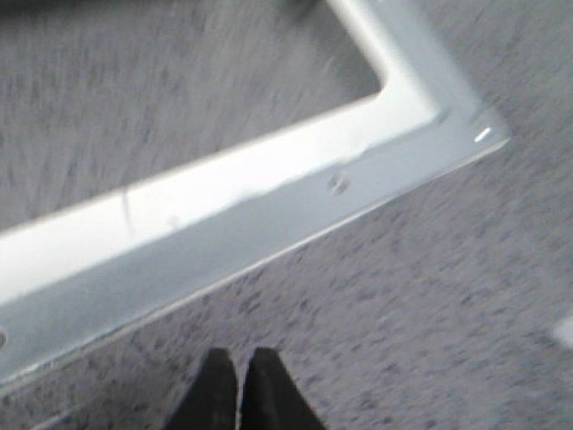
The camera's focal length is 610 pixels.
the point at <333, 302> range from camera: 240 millimetres
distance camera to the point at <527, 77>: 361 millimetres
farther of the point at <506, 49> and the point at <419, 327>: The point at <506, 49>
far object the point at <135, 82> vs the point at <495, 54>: The point at <495, 54>
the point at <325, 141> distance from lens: 235 millimetres
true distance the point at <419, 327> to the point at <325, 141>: 83 millimetres
